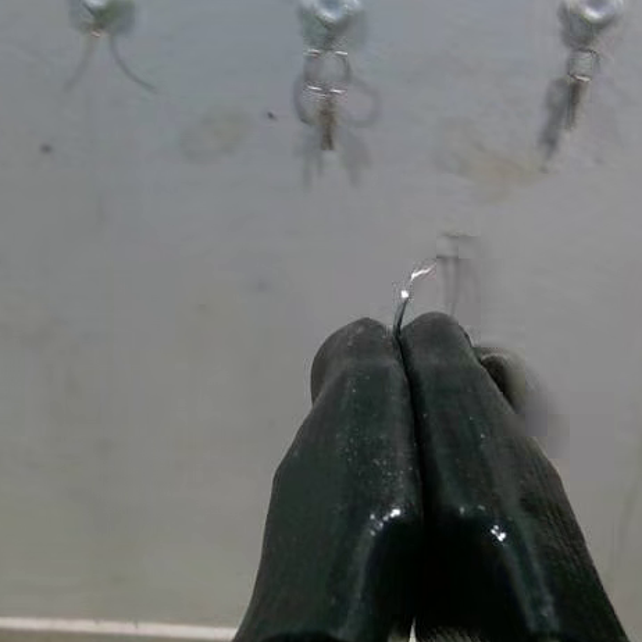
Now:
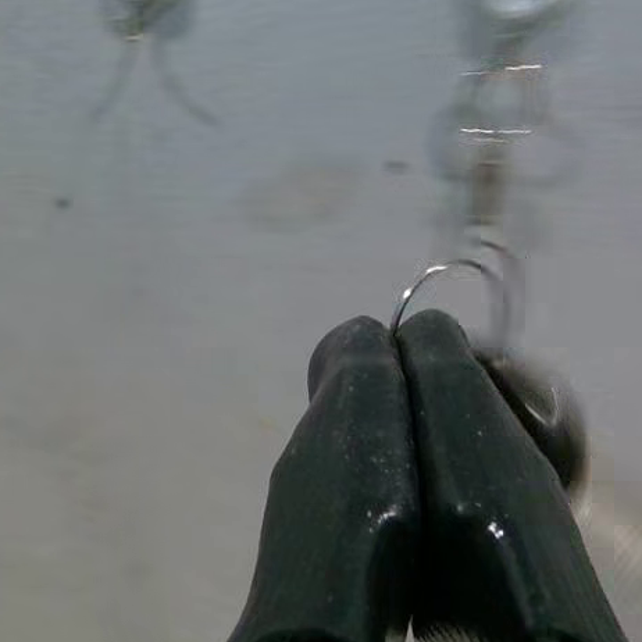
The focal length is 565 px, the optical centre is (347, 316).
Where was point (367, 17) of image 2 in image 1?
[247, 21]
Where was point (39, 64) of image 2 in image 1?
[25, 51]
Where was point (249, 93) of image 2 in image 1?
[175, 70]
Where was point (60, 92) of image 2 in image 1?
[41, 70]
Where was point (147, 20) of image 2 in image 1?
[105, 22]
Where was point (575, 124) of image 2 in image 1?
[375, 85]
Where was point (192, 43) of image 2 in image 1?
[135, 37]
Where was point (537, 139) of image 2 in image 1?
[354, 95]
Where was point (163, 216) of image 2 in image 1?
[118, 155]
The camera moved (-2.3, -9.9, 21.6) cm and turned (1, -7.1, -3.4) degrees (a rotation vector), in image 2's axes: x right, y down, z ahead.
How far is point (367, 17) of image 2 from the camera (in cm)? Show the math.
Same point in image 1: (247, 21)
Lens distortion: small
Corrected for the turn = (247, 21) rotated by (-1, 7.1, 3.4) degrees = (335, 34)
Parallax in x = 335 - 367 = -32 px
Pixels from centre = 335 - 347 = -12 px
Depth = (focal length * move right - pixels from centre * move ahead) / parallax = (565 * (-2.3) - (-12) * 21.6) / (-32) = (-1299.5 - (-259.2)) / (-32) = -1040.3 / (-32) = 32.5 cm
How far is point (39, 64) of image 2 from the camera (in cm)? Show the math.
Same point in image 1: (25, 51)
Lens distortion: small
Corrected for the turn = (25, 51) rotated by (-1, 7.1, 3.4) degrees = (129, 62)
Parallax in x = 129 - 39 = 90 px
Pixels from centre = 129 - 347 = -218 px
Depth = (focal length * move right - pixels from centre * move ahead) / parallax = (565 * (-2.3) - (-218) * 21.6) / 90 = (-1299.5 - (-4708.8)) / 90 = 3409.3 / 90 = 37.9 cm
